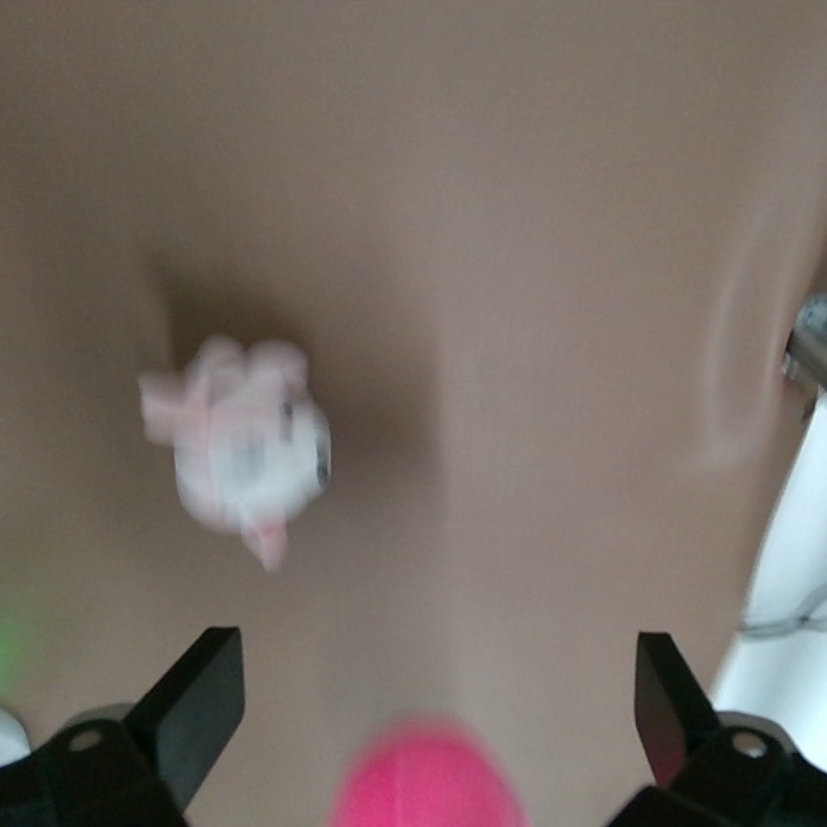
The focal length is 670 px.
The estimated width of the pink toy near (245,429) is 11 cm.
